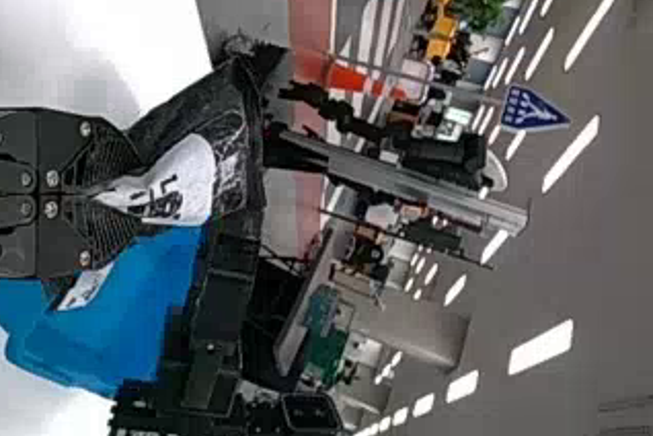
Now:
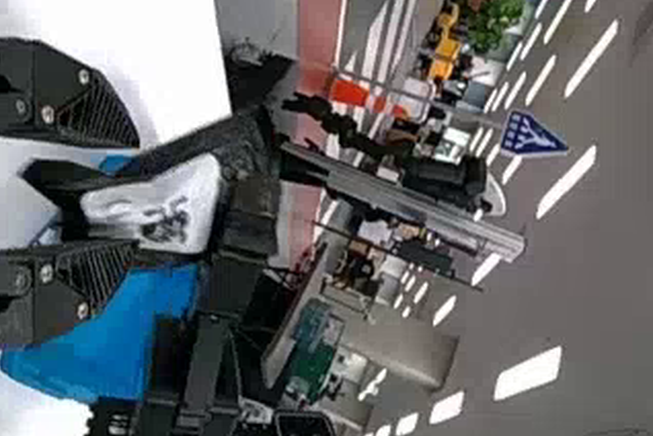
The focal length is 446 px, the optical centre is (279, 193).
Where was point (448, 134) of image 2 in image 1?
[449, 114]
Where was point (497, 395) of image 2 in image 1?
[512, 370]
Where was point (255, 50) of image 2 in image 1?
[247, 41]
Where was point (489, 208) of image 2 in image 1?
[491, 184]
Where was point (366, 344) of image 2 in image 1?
[378, 328]
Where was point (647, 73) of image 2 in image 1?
[647, 38]
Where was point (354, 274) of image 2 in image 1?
[363, 259]
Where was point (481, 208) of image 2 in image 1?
[485, 185]
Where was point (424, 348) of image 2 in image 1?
[436, 329]
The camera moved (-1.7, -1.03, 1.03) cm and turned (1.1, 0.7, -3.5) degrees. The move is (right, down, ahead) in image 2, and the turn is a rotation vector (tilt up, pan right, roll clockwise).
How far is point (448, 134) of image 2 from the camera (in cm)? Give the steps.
Match in image 1: (449, 114)
Lens distortion: small
Without the rotation = (449, 114) rotated by (-1.1, -0.7, 3.5) degrees = (446, 133)
Disparity in x = 446 - 448 = -2 px, too small to triangulate
Depth ≈ 986.4 cm
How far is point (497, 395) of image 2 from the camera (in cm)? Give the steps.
Match in image 1: (512, 370)
Lens distortion: small
Without the rotation = (512, 370) rotated by (-1.1, -0.7, 3.5) degrees = (495, 393)
Disparity in x = 495 - 497 = -2 px, too small to triangulate
Depth ≈ 456.3 cm
